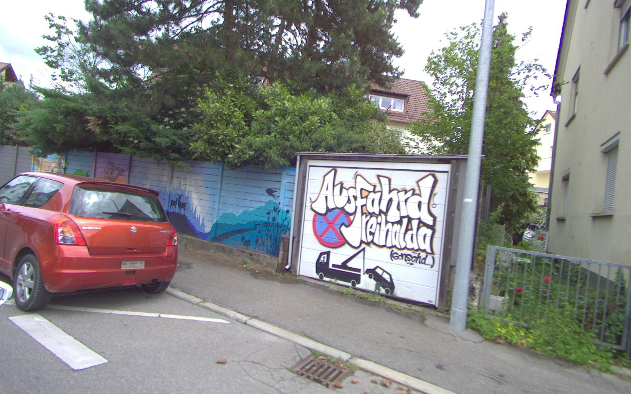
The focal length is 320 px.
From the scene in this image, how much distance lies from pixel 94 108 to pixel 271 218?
4.70 metres

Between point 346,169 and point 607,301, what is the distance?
4.32 m

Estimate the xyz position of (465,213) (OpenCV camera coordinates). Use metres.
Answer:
(2.15, 0.10, 4.69)

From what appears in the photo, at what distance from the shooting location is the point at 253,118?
7332 mm

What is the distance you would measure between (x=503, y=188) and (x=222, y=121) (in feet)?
30.6

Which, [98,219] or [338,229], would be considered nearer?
[98,219]

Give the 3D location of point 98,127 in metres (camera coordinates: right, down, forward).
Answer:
(-4.96, -1.70, 7.35)

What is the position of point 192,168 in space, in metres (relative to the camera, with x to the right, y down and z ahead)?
(-3.08, -0.89, 8.04)

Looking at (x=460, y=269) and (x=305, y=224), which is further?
(x=305, y=224)

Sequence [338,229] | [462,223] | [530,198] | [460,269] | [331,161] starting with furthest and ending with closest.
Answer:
[530,198]
[331,161]
[338,229]
[462,223]
[460,269]

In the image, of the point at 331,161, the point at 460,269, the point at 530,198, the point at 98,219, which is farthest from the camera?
the point at 530,198

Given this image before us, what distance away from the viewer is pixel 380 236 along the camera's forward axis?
5.71 metres

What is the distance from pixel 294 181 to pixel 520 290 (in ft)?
14.4

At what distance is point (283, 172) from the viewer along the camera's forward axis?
21.8ft

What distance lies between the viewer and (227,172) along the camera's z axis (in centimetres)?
744

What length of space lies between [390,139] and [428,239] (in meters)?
4.13

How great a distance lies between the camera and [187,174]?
816 cm

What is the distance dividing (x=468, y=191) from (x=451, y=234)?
0.81m

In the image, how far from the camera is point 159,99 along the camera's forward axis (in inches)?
274

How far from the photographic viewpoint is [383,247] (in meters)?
5.63

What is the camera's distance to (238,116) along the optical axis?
6.47 meters

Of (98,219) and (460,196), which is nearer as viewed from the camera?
(98,219)

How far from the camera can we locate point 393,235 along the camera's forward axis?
18.5ft
